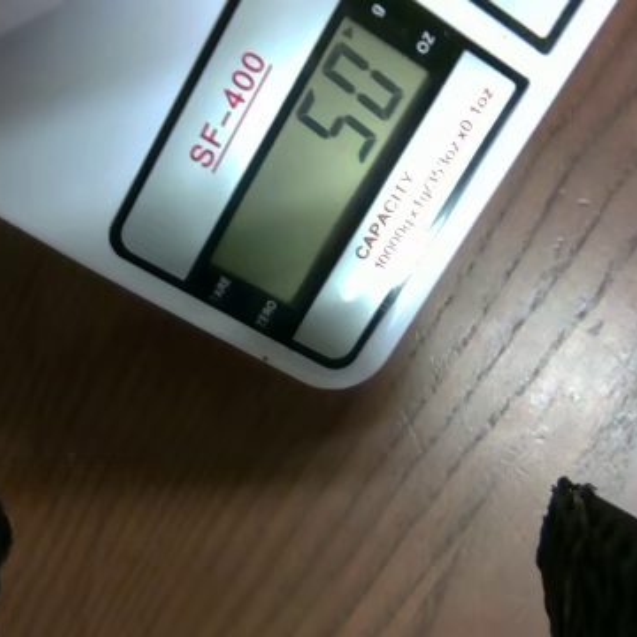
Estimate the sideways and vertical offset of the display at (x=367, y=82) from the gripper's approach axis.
right by 1.8 centimeters; up by 6.5 centimeters

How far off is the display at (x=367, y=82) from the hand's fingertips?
8.2 centimeters

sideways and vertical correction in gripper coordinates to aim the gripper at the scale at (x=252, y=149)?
left by 0.4 centimeters; up by 5.3 centimeters

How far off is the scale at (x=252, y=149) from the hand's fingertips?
6.9 centimeters

